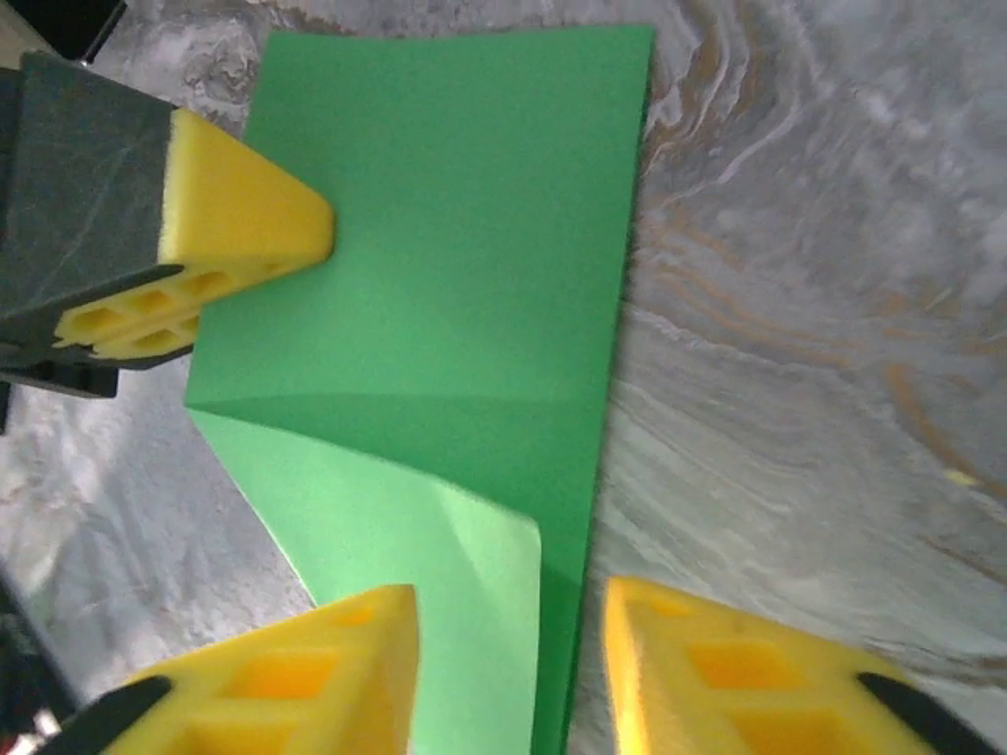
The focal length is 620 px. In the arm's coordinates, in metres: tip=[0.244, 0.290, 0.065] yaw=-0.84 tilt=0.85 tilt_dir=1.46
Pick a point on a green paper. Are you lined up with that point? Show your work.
Green paper: pixel (446, 349)
Where the gripper would land if it went straight down: (651, 568)
Gap right in the image ≈ -0.040 m
Gap up in the image ≈ 0.050 m
Image right, in the arm's axes = (cos(yaw), sin(yaw)) = (cos(-0.84), sin(-0.84)) = (0.667, -0.745)
Image up, in the arm's axes = (-sin(yaw), cos(yaw)) = (0.745, 0.667)
Move = gap right × image right + gap up × image up = -0.040 × (0.667, -0.745) + 0.050 × (0.745, 0.667) = (0.011, 0.063) m
Target = tip + move = (0.244, 0.290) + (0.011, 0.063) = (0.255, 0.353) m
Distance to move = √(0.011² + 0.063²) = 0.064 m
Lined up (within 0.02 m)? 0.064 ≥ 0.02, so no
